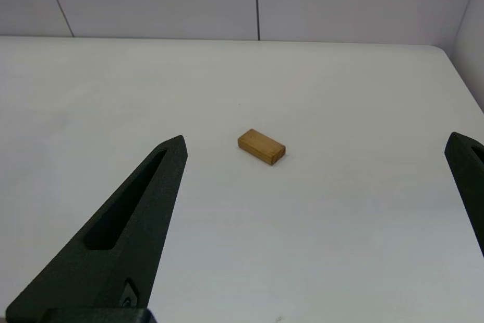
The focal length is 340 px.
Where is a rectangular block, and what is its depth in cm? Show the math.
Position in the image: (261, 147)
Edges: (241, 135), (281, 157)
Span in the image = √((281 - 241)² + (157 - 135)²) = 46 px
Actual span ≈ 6.1 cm
Depth = focal length · actual span / span in the image = 340 · 6.1 / 46 = 45.1 cm
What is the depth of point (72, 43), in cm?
70.3
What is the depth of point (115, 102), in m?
0.537
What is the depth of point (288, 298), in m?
0.302
